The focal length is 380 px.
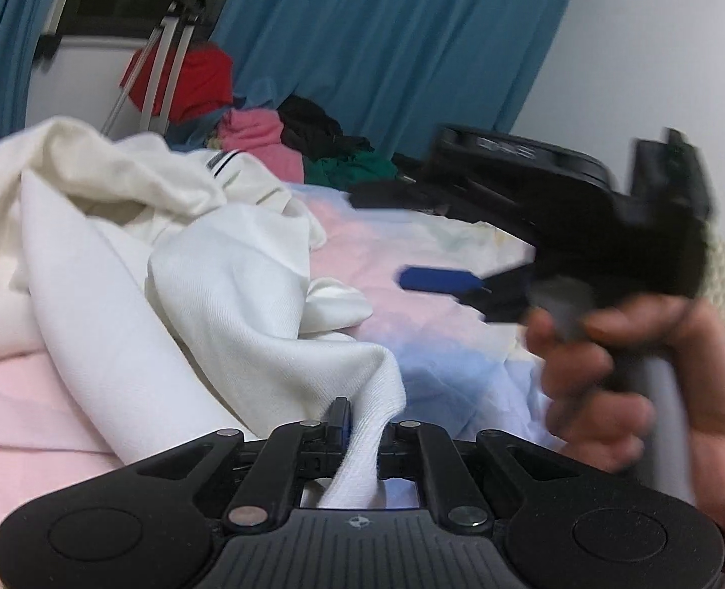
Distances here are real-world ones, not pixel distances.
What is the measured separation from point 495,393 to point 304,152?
3.901ft

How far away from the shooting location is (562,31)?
158.1 centimetres

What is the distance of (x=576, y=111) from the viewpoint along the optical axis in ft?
5.22

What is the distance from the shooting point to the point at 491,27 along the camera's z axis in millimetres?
1520

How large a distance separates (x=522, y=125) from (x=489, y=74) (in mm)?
375

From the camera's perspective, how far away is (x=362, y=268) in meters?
0.47

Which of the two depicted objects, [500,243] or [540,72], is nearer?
[500,243]

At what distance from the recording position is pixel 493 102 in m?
1.81

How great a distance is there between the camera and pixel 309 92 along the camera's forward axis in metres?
1.48

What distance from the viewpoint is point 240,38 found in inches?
46.72

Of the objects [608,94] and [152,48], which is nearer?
[152,48]

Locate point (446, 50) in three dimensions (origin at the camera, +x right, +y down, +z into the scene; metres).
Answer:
(0.418, -1.216, 1.552)

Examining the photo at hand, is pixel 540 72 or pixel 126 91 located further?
pixel 540 72

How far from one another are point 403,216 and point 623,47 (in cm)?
182.2

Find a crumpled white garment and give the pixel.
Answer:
(236,279)

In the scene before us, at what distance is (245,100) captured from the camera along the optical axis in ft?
4.32

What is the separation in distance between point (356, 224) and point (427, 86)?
1443 millimetres

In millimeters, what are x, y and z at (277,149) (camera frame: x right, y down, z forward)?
(-299, -521, 1255)
